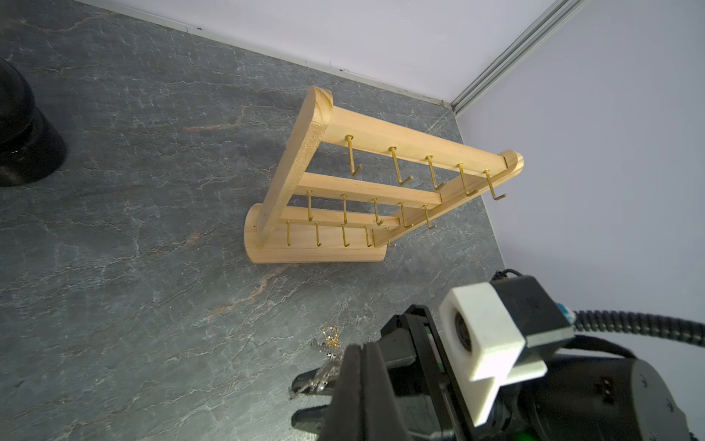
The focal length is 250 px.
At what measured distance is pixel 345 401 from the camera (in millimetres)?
67

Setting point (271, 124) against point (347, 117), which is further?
point (271, 124)

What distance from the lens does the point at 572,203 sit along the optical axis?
58.2 cm

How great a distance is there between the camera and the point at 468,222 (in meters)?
0.645

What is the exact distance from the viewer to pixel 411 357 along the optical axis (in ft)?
0.533

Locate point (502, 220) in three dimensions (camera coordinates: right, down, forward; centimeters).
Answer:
(42.3, 0.9, 71.0)

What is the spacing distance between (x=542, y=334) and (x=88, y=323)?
16.38 inches

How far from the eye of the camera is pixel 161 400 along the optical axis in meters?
0.280

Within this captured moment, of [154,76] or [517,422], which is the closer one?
[517,422]

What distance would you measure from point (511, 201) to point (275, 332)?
2.226 feet

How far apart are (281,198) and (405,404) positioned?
0.617 ft

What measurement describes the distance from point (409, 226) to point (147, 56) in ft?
1.618

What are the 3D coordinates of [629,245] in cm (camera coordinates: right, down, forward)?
(56.1, 5.4, 50.5)

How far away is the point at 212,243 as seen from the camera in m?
0.355

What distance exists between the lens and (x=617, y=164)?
0.521 metres

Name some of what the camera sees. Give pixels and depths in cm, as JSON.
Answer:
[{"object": "jewelry display stand", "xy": [343, 182], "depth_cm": 26.9}]

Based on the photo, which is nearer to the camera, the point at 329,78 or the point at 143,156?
the point at 143,156

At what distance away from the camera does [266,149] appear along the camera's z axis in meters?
0.443
